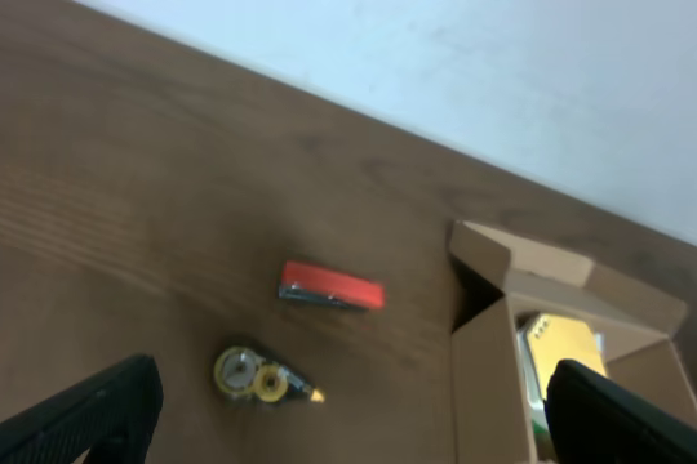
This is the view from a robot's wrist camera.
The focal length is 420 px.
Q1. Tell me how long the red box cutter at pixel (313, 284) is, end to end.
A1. about 3.9 inches

